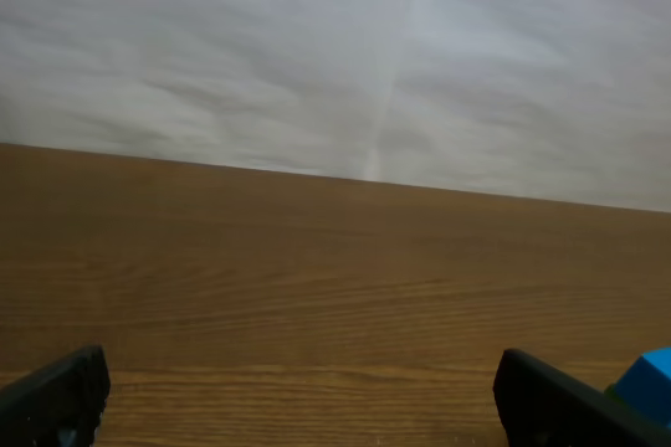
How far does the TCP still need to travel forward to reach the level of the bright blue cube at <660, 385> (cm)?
About 8.6cm.
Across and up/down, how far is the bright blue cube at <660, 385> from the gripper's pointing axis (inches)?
Right: 7.5in, down: 3.8in.
